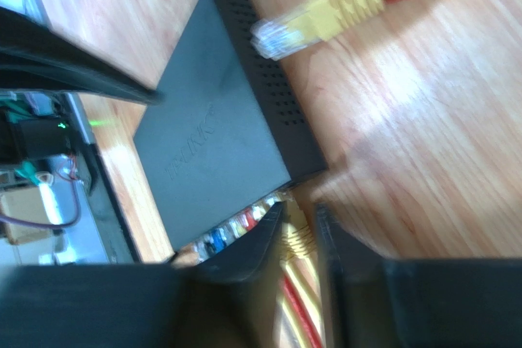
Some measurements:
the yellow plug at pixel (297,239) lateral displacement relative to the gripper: 0.2 centimetres left.
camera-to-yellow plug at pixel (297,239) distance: 15.3 centimetres.
